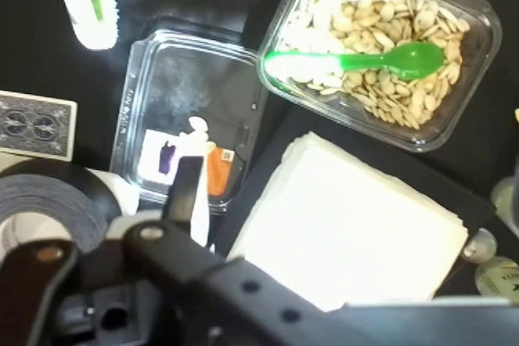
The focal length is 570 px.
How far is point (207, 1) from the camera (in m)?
0.55
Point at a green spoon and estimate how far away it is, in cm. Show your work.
Position in the image: (412, 61)
Edge pixels: (266, 71), (444, 58)
Span in pixels = √((444 − 266)² + (71 − 58)²) = 178 px
Physical span ≈ 15.5 cm
Depth = focal length × physical span ÷ span in pixels = 570 × 15.5 ÷ 178 = 49.6 cm
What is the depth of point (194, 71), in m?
0.56
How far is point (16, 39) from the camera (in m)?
0.56
